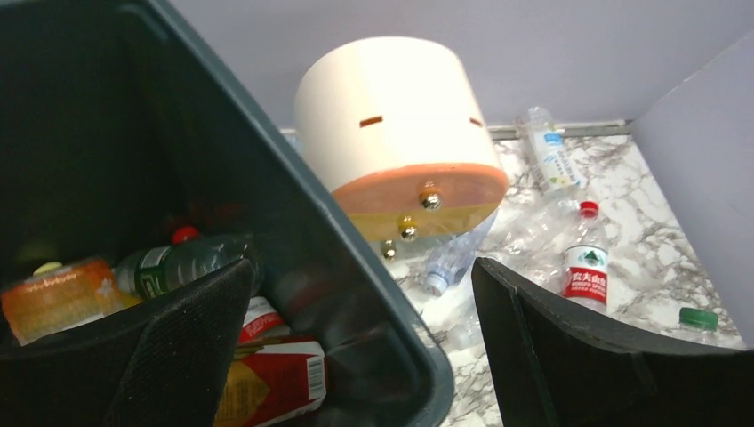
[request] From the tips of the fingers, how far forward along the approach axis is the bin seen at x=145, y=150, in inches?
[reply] Approx. 7.0 in
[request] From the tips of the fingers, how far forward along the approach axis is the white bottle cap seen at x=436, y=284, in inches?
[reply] Approx. 7.5 in
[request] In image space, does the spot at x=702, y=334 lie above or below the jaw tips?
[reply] Below
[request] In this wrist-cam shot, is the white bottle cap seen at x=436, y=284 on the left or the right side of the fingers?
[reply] Right
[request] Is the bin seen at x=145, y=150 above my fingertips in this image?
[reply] Yes
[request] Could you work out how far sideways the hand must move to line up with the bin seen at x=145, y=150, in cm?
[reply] Left: 19.6 cm
